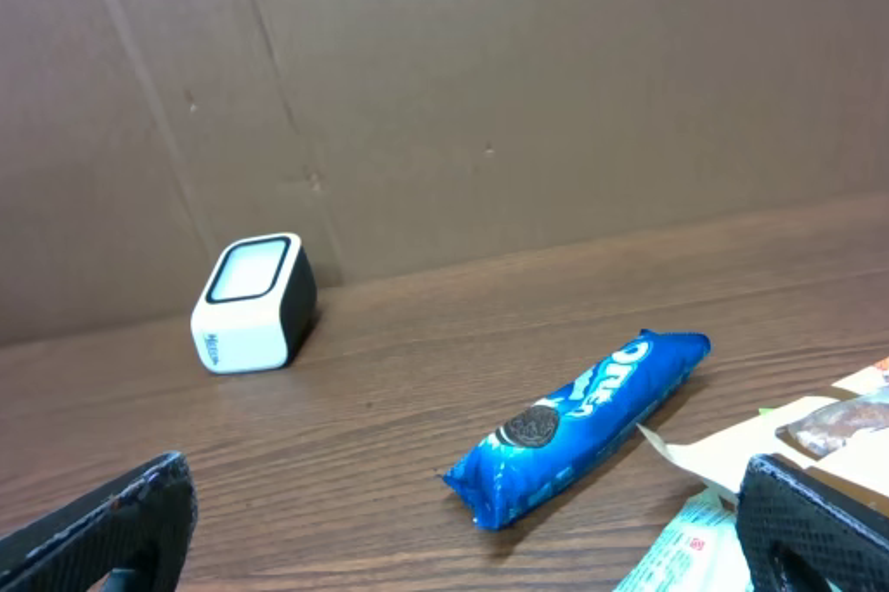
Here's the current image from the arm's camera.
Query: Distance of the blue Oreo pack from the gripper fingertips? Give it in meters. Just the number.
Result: 0.24
